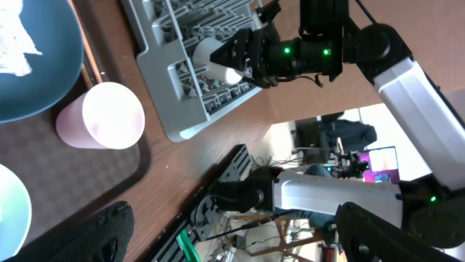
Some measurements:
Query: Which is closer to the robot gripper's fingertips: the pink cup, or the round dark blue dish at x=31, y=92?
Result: The pink cup
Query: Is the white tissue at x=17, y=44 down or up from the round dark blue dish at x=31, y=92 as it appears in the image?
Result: Up
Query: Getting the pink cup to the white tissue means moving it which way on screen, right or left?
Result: Left
